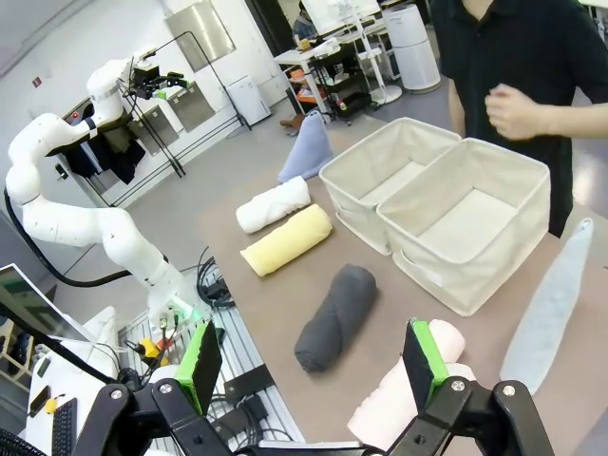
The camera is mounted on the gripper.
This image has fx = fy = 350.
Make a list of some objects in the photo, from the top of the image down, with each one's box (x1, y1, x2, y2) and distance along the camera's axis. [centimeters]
1. white air purifier: [383, 4, 441, 90]; 273.2 cm
2. black rolling cart: [312, 44, 372, 125]; 301.0 cm
3. white air purifier: [227, 76, 272, 125]; 397.0 cm
4. light blue cloth: [278, 111, 333, 183]; 100.3 cm
5. beige fabric storage bin: [319, 118, 461, 256]; 86.1 cm
6. beige fabric storage bin: [377, 139, 550, 316]; 67.8 cm
7. white rolled towel: [236, 176, 311, 234]; 93.1 cm
8. yellow rolled towel: [240, 204, 332, 276]; 79.5 cm
9. light blue cloth: [500, 218, 594, 394]; 39.1 cm
10. dark gray rolled towel: [294, 264, 377, 372]; 60.2 cm
11. computer monitor: [0, 264, 92, 342]; 73.8 cm
12. white rolled towel: [347, 320, 474, 451]; 42.6 cm
13. black smartphone: [28, 386, 50, 418]; 93.3 cm
14. black keyboard: [51, 398, 77, 456]; 80.1 cm

